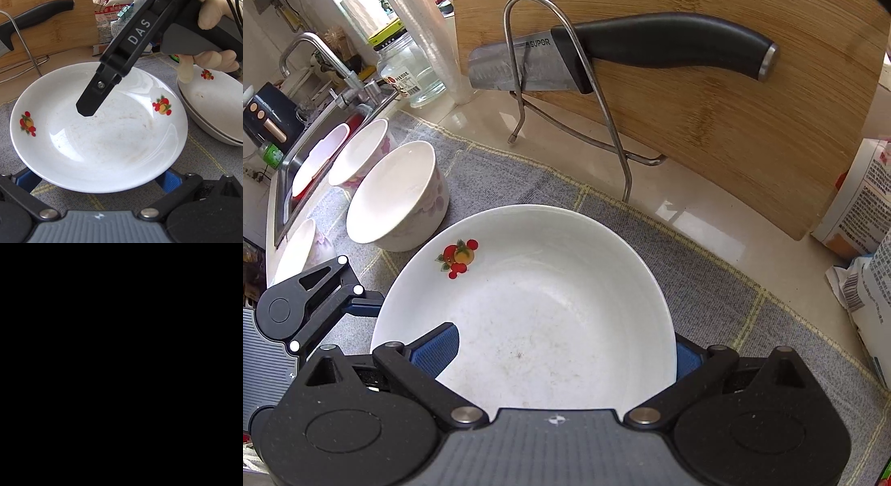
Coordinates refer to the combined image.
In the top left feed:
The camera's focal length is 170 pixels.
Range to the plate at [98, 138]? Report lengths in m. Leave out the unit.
0.171
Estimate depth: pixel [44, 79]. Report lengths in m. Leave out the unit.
0.184
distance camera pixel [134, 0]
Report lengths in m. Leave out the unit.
0.294
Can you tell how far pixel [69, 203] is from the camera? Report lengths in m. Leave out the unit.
0.148
